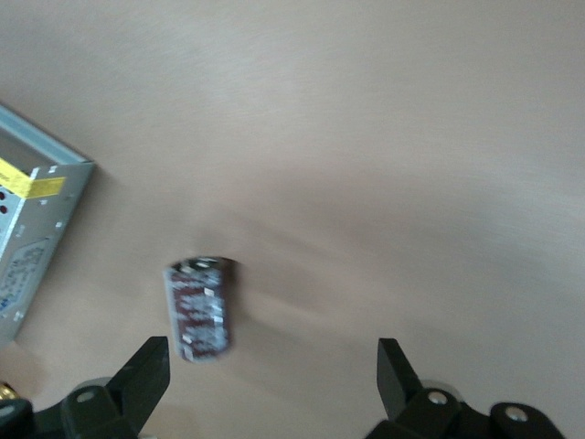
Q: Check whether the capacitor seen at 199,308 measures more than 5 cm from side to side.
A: nope
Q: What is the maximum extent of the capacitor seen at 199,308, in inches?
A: 2.1 in
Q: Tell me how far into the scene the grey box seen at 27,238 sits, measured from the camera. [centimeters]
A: 17.1 cm
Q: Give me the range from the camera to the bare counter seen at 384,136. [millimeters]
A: 170 mm
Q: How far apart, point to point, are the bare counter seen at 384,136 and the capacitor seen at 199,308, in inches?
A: 4.8 in
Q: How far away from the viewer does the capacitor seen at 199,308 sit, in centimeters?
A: 16.9 cm
